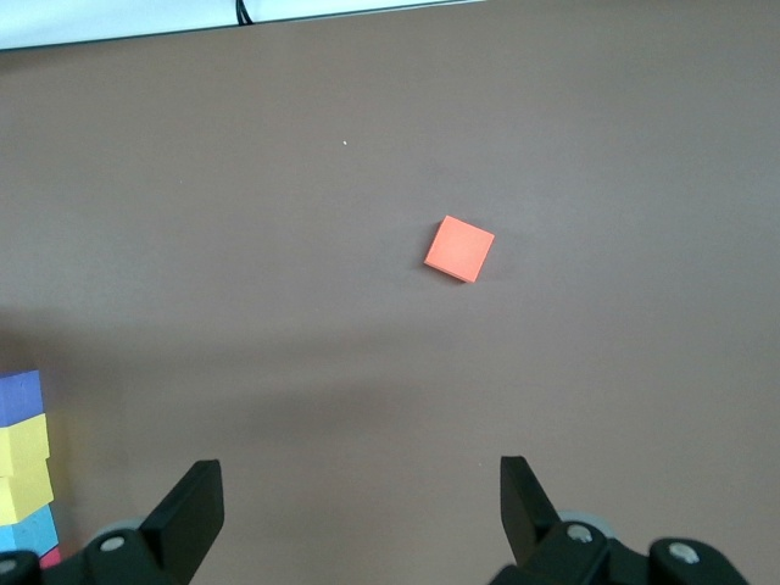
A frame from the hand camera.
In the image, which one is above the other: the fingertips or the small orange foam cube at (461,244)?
the small orange foam cube at (461,244)
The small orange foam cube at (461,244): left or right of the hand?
right
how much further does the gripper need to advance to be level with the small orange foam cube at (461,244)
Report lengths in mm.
395 mm
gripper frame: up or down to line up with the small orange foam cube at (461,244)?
up
